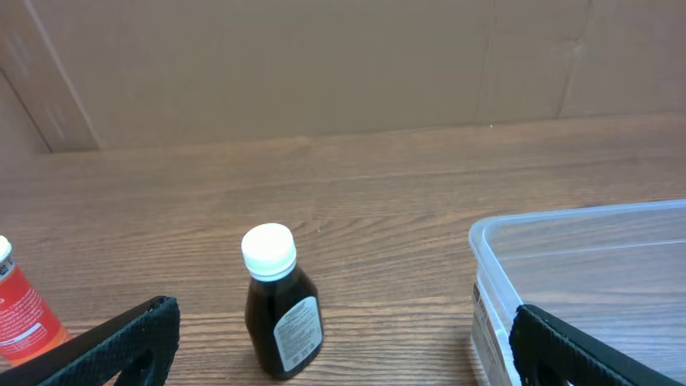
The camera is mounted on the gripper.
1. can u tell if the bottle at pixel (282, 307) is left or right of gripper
Left.
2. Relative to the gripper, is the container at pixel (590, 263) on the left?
Nope.
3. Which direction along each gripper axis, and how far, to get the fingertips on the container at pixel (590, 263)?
Right by 7.0 inches, down by 3.2 inches, forward by 5.2 inches.
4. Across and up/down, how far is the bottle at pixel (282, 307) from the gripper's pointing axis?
Left by 1.4 inches, down by 3.1 inches.
